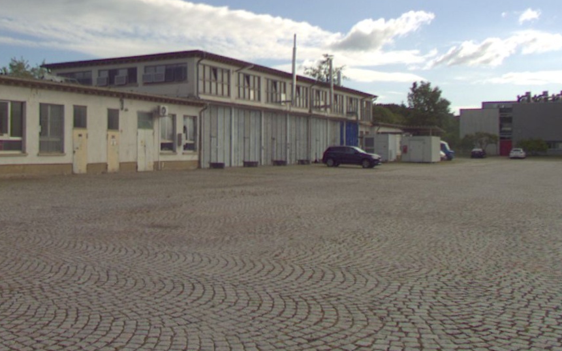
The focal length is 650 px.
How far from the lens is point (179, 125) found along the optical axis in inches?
1513

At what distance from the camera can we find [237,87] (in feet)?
153

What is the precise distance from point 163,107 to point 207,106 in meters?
5.00

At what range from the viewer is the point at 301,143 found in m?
58.2

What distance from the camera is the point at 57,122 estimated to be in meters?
28.6

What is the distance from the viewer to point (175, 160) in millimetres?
38101

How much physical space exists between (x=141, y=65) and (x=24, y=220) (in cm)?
3197

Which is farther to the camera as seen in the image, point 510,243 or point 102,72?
point 102,72

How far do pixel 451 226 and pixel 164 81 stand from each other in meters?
31.7

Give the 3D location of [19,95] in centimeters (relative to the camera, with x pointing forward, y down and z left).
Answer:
(2630, -327, 1112)

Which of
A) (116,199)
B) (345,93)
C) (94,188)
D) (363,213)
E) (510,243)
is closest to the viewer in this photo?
(510,243)

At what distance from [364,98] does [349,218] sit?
62854 millimetres

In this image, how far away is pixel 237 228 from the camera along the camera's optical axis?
438 inches

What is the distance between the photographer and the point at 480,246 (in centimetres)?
972

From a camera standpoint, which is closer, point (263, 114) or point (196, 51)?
point (196, 51)

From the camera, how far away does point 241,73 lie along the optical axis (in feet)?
154

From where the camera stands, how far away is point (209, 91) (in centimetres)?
4236

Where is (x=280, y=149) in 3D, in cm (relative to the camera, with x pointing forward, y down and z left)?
(5388, -204, 13)

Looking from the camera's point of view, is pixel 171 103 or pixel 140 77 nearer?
pixel 171 103

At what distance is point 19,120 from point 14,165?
2175mm

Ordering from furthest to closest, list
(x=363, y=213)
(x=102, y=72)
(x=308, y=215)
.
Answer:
1. (x=102, y=72)
2. (x=363, y=213)
3. (x=308, y=215)

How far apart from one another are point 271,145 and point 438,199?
33.3 metres

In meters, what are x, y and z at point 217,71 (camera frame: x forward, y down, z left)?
(43.55, -6.80, 4.30)
